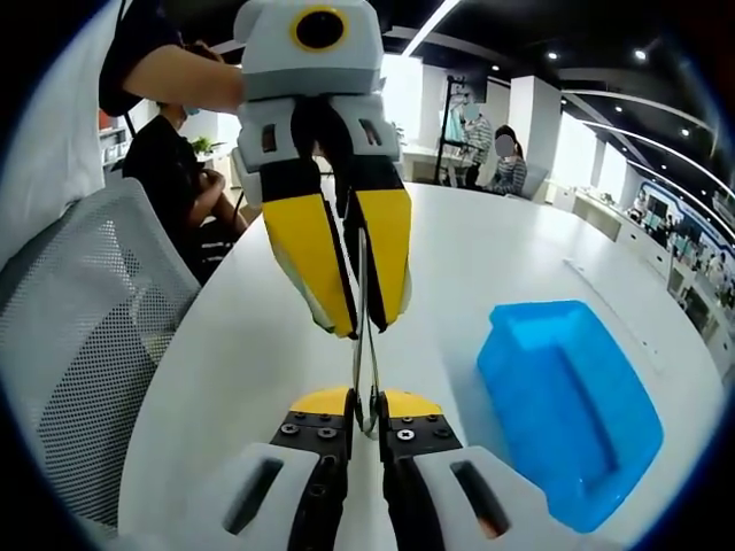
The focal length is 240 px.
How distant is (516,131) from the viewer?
3.02m

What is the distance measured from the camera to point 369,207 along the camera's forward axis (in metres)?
0.08

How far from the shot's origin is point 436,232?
0.39m

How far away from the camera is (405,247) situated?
7.8cm

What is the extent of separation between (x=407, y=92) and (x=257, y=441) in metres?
4.58

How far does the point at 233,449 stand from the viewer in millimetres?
104

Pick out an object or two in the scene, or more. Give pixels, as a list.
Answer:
- mesh chair [79,344]

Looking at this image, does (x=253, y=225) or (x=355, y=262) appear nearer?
(x=355, y=262)

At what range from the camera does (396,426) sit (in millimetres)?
76

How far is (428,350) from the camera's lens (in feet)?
0.61

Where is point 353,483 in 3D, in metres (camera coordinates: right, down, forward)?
(-0.009, 0.112, 0.099)

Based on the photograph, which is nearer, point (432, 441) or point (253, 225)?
point (432, 441)

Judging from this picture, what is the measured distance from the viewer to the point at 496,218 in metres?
0.49

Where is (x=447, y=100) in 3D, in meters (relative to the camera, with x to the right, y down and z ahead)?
(0.600, -1.384, 1.414)

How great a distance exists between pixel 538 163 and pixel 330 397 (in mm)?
4578

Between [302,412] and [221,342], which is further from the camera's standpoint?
[221,342]

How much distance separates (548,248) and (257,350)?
1.678ft

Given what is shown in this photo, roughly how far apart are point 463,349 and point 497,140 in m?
2.25
